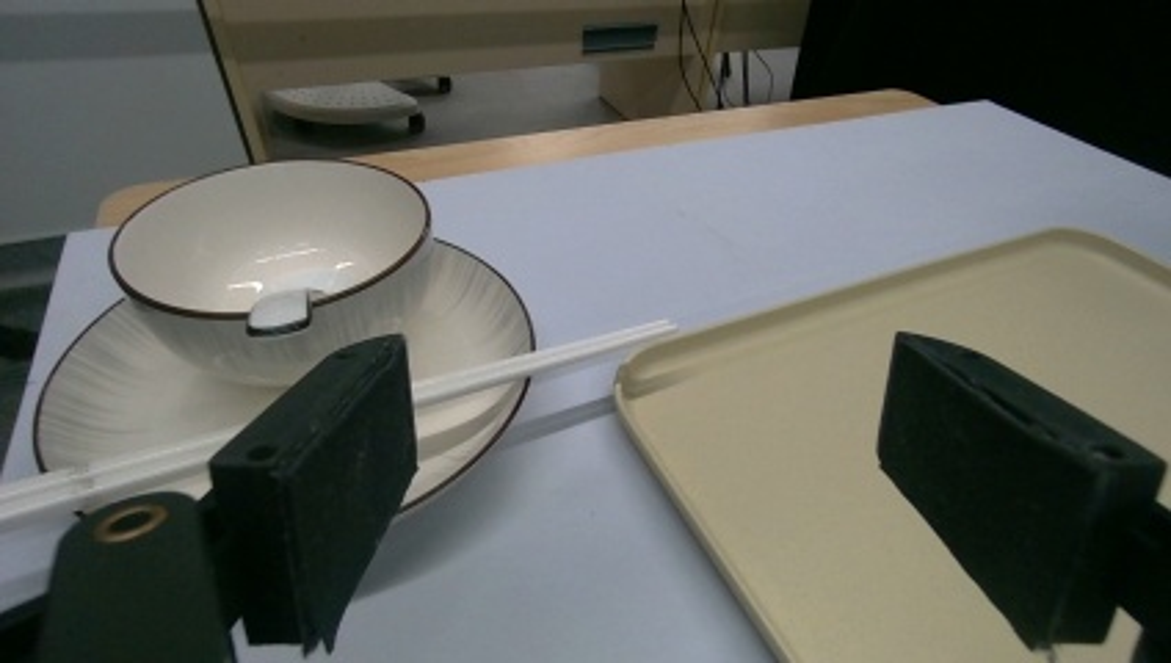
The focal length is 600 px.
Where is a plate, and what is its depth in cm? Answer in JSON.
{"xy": [128, 401], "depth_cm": 23.8}
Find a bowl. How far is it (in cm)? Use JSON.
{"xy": [269, 258], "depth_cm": 27.3}
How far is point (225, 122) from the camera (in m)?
1.170
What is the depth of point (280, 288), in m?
0.272
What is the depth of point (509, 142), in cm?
50.0
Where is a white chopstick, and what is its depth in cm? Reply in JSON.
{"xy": [75, 490], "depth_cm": 19.1}
